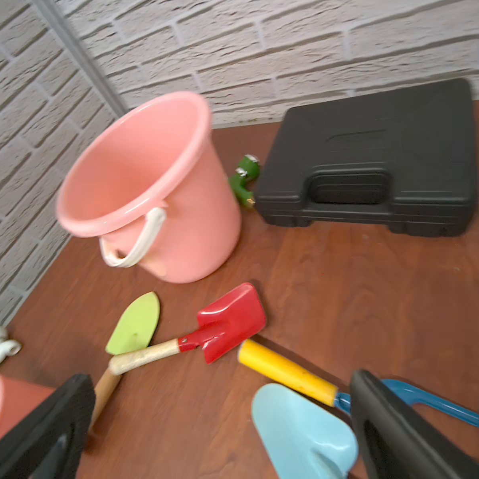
the pale blue trowel located at (310,443) vs the green trowel located at (135,330) closer to fingers = pale blue trowel
